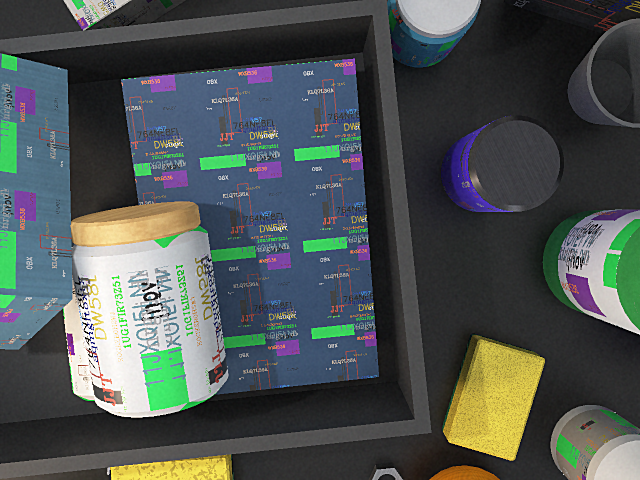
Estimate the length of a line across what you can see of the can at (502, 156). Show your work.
Physical size ≈ 6.4 cm
Edge pixels: (502, 117), (502, 211)
Size in the image = 211 − 117 = 94 px
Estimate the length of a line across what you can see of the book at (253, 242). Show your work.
Physical size ≈ 23.6 cm
Edge pixels: (238, 69), (266, 388)
Size in the image = √((266 − 238)² + (388 − 69)²) = 320 px
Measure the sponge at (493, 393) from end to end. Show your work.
Physical size ≈ 9.0 cm
Edge pixels: (476, 450), (508, 344)
Size in the image = √((508 − 476)² + (450 − 344)²) = 111 px
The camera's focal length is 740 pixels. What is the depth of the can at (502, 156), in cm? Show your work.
Depth = focal length × physical size ÷ size in the image = 740 × 6.4 ÷ 94 = 50.4 cm
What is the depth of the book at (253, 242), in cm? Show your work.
Depth = focal length × physical size ÷ size in the image = 740 × 23.6 ÷ 320 = 54.6 cm
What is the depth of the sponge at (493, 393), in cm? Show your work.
Depth = focal length × physical size ÷ size in the image = 740 × 9.0 ÷ 111 = 60.0 cm
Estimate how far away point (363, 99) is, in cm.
61.8
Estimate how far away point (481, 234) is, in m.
0.62
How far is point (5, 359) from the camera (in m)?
0.63
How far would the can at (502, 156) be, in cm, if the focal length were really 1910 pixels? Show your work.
Depth = focal length × physical size ÷ size in the image = 1910 × 6.4 ÷ 94 = 130.0 cm
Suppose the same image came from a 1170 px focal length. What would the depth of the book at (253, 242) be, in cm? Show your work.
Depth = focal length × physical size ÷ size in the image = 1170 × 23.6 ÷ 320 = 86.3 cm
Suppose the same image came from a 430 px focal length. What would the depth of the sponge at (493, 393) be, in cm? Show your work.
Depth = focal length × physical size ÷ size in the image = 430 × 9.0 ÷ 111 = 34.9 cm
